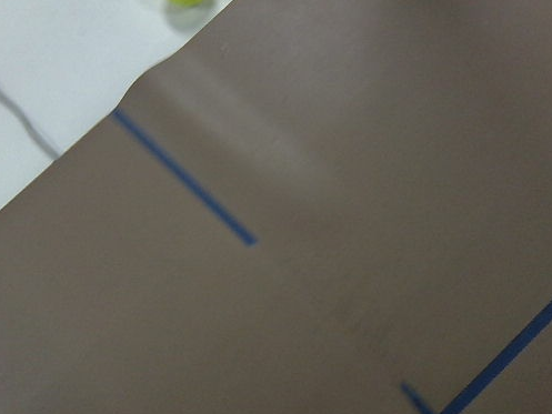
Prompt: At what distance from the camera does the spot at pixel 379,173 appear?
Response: The distance from the camera to the spot at pixel 379,173 comes out to 45.8 cm.

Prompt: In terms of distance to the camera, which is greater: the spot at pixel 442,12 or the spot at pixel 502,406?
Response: Between the spot at pixel 502,406 and the spot at pixel 442,12, the one that lies farther from the camera is the spot at pixel 442,12.

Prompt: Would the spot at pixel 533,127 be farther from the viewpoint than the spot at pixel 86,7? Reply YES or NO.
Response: NO

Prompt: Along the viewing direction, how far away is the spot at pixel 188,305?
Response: The spot at pixel 188,305 appears at a camera distance of 44.3 cm.

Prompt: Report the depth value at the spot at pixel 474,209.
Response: The spot at pixel 474,209 is at a depth of 43.9 cm.

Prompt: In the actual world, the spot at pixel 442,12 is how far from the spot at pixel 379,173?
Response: The straight-line distance between the spot at pixel 442,12 and the spot at pixel 379,173 is 17.4 cm.

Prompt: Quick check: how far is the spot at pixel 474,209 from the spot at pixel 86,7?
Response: The straight-line distance between the spot at pixel 474,209 and the spot at pixel 86,7 is 50.6 cm.

